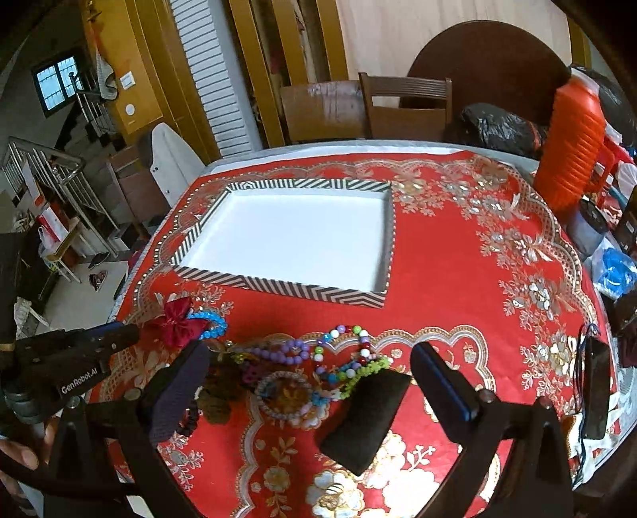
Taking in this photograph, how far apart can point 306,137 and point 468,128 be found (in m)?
0.69

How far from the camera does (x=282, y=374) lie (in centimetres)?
23.6

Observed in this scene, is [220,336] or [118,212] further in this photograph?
[118,212]

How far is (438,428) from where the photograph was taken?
0.18 metres

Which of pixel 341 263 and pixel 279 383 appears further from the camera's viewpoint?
pixel 341 263

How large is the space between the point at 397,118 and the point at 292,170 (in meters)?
0.60

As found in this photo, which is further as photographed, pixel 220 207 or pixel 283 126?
pixel 283 126

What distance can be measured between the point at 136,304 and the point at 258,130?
1177 millimetres

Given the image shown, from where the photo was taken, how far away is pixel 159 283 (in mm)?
379

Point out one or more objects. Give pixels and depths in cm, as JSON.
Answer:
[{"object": "striped tray", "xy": [279, 285], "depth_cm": 29.8}, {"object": "red tablecloth", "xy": [458, 279], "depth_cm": 28.8}, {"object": "black block", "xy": [366, 418], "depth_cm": 18.5}]

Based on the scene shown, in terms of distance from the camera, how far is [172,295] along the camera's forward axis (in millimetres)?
356

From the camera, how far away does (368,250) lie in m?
0.34

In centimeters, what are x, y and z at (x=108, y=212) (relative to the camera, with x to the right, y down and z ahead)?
(-191.1, -57.9, 170.7)

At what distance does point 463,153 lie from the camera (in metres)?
0.48

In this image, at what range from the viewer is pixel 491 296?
0.26m

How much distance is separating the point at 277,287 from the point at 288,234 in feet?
0.39

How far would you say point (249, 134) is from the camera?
1.08 meters

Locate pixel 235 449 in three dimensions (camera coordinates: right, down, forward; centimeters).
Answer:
(-7.7, 19.0, 20.4)
